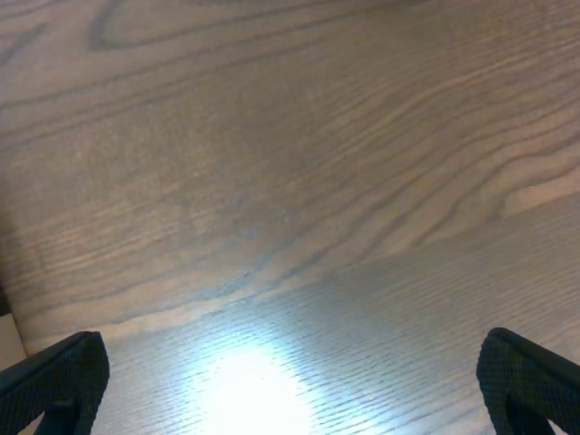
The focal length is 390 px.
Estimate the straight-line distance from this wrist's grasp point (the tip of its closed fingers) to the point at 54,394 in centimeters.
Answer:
5.0

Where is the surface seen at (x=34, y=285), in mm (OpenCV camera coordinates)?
(-230, 61, 351)

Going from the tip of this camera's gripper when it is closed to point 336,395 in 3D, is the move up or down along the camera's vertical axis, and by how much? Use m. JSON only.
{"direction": "down", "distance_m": 0.122}

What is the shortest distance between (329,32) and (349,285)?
215mm

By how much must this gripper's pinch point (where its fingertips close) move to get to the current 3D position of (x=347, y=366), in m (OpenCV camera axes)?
(0.050, 0.096, 0.248)

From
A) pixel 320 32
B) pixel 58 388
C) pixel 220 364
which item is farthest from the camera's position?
pixel 220 364

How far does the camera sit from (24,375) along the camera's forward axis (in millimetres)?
70

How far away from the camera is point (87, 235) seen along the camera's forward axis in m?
0.346

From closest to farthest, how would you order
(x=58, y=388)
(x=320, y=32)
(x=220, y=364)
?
(x=58, y=388) < (x=320, y=32) < (x=220, y=364)

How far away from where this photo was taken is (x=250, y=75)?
13.02 inches

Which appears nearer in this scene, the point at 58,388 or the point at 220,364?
the point at 58,388

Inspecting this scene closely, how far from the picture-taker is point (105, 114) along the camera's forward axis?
338mm

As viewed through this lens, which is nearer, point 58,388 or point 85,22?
point 58,388

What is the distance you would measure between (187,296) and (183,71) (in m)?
0.194

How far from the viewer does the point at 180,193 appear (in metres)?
0.340

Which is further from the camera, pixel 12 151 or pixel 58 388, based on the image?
pixel 12 151

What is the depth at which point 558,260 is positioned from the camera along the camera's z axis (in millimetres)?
329

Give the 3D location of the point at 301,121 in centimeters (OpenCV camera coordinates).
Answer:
(1.0, -8.1, 33.1)

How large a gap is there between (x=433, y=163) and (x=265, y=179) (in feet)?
0.466

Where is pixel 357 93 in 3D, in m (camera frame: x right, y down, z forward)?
(0.056, -0.104, 0.328)

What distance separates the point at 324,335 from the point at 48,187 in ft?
0.903

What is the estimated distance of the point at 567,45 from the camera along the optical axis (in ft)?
1.044

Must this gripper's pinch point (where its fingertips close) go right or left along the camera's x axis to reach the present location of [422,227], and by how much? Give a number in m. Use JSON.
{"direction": "right", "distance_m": 0.112}

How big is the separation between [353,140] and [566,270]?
8.30 inches

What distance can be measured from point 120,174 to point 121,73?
0.087m

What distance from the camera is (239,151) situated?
0.335m

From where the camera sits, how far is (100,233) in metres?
0.345
